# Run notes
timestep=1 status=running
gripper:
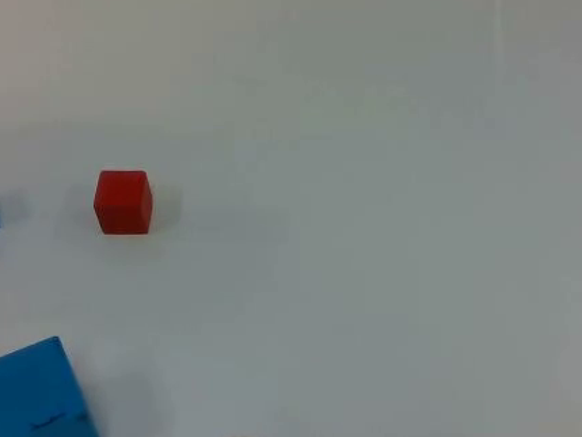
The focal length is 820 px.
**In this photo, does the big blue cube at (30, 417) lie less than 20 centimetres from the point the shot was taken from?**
No.

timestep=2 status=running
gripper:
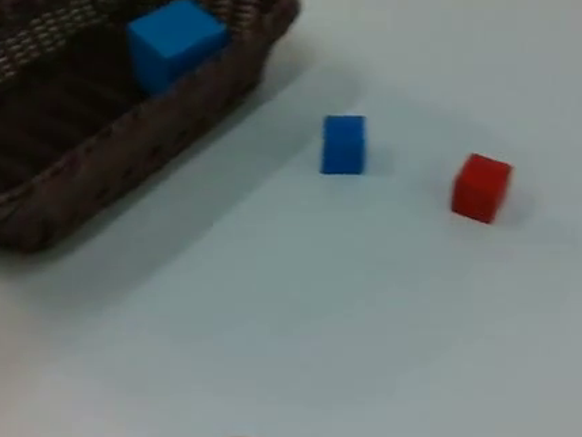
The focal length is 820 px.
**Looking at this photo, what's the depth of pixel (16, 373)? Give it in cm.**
It's 46.1 centimetres away.

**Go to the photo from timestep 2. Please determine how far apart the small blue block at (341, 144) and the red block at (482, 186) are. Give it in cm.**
approx 9.7 centimetres

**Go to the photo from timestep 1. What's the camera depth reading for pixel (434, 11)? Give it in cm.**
68.5 centimetres from the camera.

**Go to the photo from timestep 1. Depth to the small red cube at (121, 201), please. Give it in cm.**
It's 50.5 centimetres away.

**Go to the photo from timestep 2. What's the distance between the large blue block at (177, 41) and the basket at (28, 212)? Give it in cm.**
Around 16.9 centimetres, point to point.

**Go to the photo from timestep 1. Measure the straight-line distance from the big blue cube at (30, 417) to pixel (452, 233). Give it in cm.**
Straight line: 27.2 centimetres.

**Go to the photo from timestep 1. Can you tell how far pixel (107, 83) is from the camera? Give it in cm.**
The depth is 63.1 centimetres.

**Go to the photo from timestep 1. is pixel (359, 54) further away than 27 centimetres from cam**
Yes.

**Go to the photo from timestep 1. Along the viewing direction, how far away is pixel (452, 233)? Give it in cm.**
Pixel (452, 233) sits about 51.5 centimetres away.

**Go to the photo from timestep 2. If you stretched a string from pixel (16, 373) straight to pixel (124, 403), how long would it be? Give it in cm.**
Looks like 6.6 centimetres.

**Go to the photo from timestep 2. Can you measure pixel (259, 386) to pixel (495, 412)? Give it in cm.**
12.7 centimetres or so.

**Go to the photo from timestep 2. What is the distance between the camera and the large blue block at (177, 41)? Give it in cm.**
Close to 57.0 centimetres.

